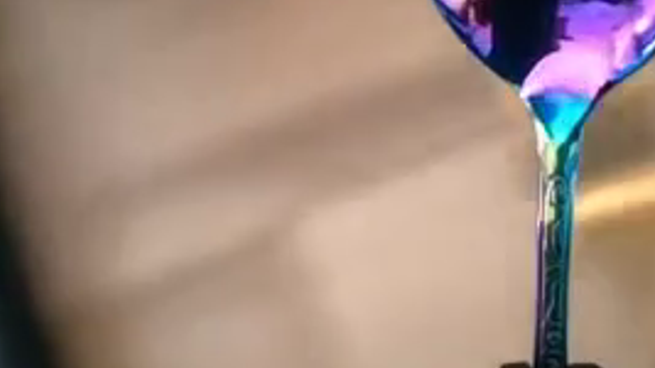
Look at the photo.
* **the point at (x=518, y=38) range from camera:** 9.7 centimetres.
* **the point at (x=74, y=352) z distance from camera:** 15.9 centimetres.
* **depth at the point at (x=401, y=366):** 14.3 centimetres.
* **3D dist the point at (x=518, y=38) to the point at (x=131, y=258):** 9.1 centimetres.
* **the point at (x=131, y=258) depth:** 15.8 centimetres.
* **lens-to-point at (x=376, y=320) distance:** 14.5 centimetres.
